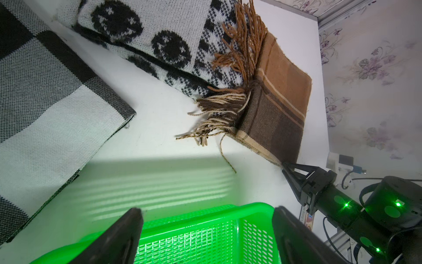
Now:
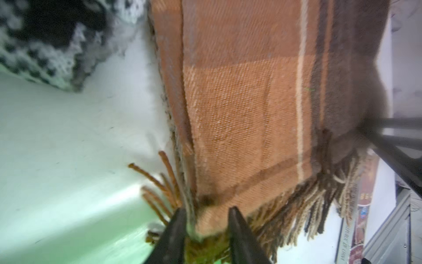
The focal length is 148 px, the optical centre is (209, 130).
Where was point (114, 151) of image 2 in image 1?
[220, 140]
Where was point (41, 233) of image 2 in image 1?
[197, 158]
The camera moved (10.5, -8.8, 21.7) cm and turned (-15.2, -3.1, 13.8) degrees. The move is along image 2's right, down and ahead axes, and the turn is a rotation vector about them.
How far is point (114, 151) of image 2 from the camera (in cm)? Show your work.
Match in image 1: (220, 140)
Lens distortion: small
With the camera's turn undone = (220, 140) rotated by (15.2, 3.1, -13.8) degrees = (226, 97)
Parallax in x = 226 - 114 = 112 px
Pixels from centre = 226 - 209 = 17 px
Depth = (focal length * move right - pixels from centre * move ahead) / parallax = (148 * 10.5 - 17 * 21.7) / 112 = (1554 - 368.9) / 112 = 1185.1 / 112 = 10.6 cm
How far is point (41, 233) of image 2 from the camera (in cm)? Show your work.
Match in image 1: (197, 158)
Lens distortion: small, but non-square pixels can throw off triangulation
Estimated depth ≈ 9.5 cm
